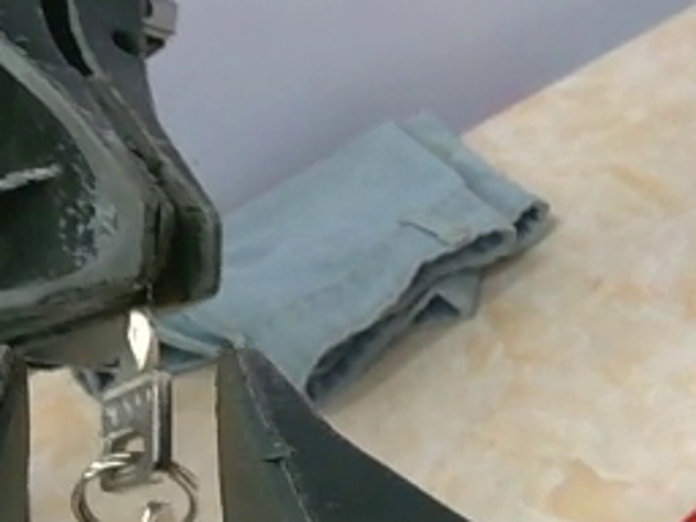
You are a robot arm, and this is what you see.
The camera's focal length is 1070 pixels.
> Report the point-to-point distance between the point at 265,373 and the point at 28,126.
(a) 0.040 m (b) 0.167 m (c) 0.082 m (d) 0.020 m
(c) 0.082 m
> Depth of the point at 327,488 from the viewer?
(a) 0.094 m (b) 0.205 m
(a) 0.094 m
> Camera-to-point at 28,126 range?
(a) 0.318 m (b) 0.107 m (c) 0.062 m (d) 0.185 m
(d) 0.185 m
> am i right that the point at 512,455 is further from camera than the point at 449,216
(a) No (b) Yes
(a) No
